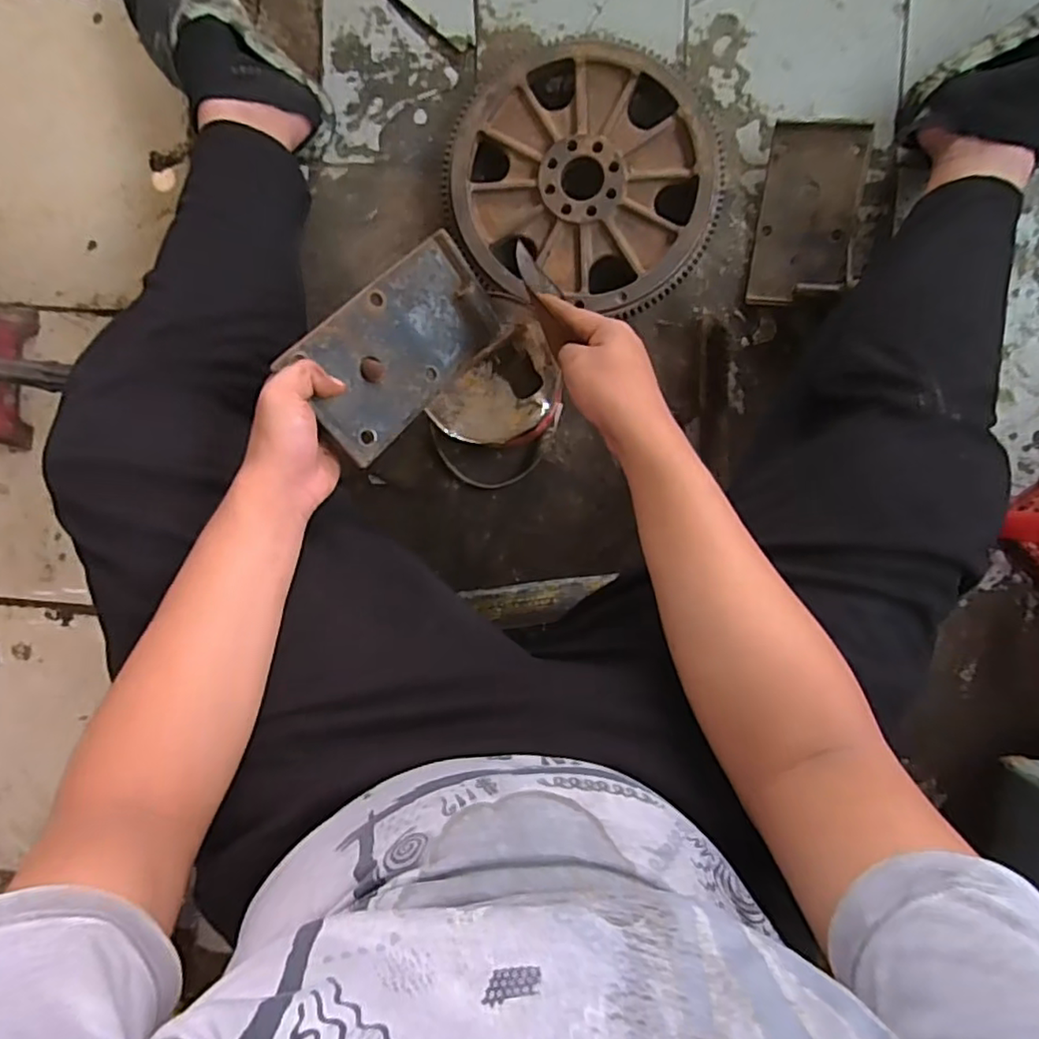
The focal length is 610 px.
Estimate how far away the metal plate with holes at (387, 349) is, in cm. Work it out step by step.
Opposite edges: (316, 419), (479, 282)
True span ~ 18.2 cm
Span in the image = sqrt((479 - 316)**2 + (419 - 282)**2) = 213 px
Depth = focal length * true span / span in the image = 610 * 18.2 / 213 = 52.1 cm
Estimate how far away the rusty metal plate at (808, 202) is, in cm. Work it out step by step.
Opposite edges: (821, 122), (787, 304)
True span ~ 21.4 cm
Span in the image = sqrt((821 - 787)**2 + (304 - 122)**2) = 185 px
Depth = focal length * true span / span in the image = 610 * 21.4 / 185 = 70.6 cm
